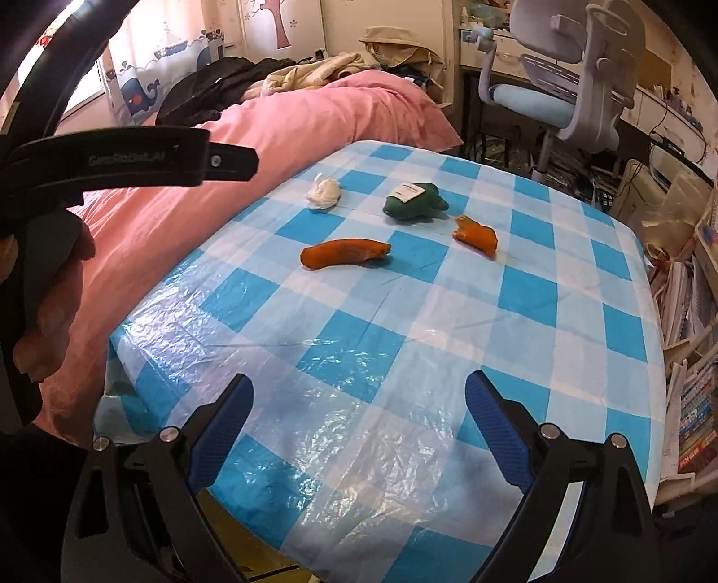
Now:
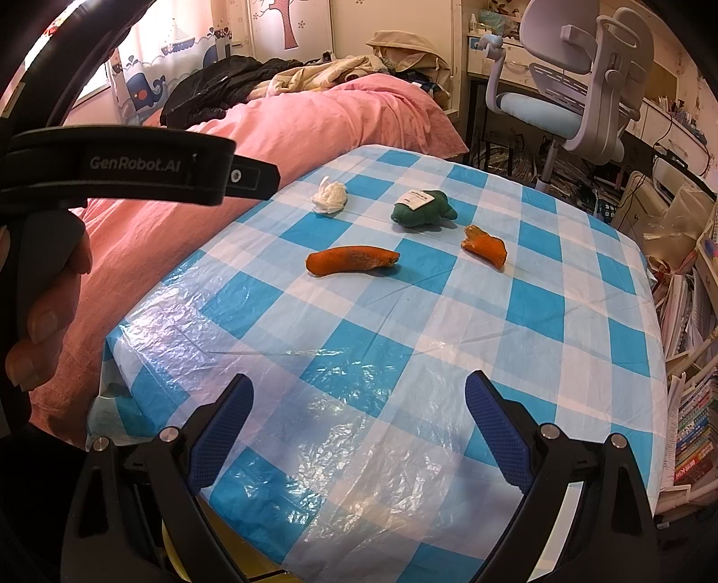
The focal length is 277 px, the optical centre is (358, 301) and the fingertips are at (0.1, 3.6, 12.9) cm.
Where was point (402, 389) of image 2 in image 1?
[395, 375]
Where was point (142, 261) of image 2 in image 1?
[143, 262]
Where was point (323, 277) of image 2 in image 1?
[318, 270]
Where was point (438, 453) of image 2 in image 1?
[431, 437]
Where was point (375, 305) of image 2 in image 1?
[368, 295]
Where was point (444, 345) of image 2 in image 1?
[436, 333]
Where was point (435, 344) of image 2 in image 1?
[427, 331]
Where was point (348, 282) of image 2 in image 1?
[341, 274]
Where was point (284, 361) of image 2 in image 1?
[281, 351]
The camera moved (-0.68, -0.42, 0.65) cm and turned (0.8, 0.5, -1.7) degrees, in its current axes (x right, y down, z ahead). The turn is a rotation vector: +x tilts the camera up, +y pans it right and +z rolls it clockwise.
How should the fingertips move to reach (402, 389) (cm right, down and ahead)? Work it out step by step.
Match in image 1: (395, 375)
Lens distortion: small
Without the rotation = (395, 375) rotated by (-0.8, -0.5, 1.7) degrees = (390, 380)
Disparity in x = 390 - 402 = -12 px
Pixels from centre = 390 - 358 = 32 px
Depth = (focal length · move right - pixels from centre · move ahead) / disparity = (277 · (-0.68) - 32 · 0.65) / (-12) = (-188.36 - 20.8) / (-12) = -209.16 / (-12) = 17.4 cm
Right of the camera ≈ 2.9 cm
Down from the camera ≈ 5.8 cm
From the fingertips = (right, down, depth) - fingertips = (2.9, 5.8, 17.4) - (0.1, 3.6, 12.9) = (2.8, 2.2, 4.5) cm
If I closed now, would that point be between the fingertips? no
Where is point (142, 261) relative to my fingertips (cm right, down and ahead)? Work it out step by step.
Match in image 1: (143, 262)
Lens distortion: too large to triangulate
Depth ≈ 22.4 cm
Right of the camera ≈ -22.8 cm
Down from the camera ≈ -4.2 cm
From the fingertips = (right, down, depth) - fingertips = (-22.8, -4.2, 22.4) - (0.1, 3.6, 12.9) = (-22.9, -7.8, 9.5) cm
If I closed now, would that point be between the fingertips? no
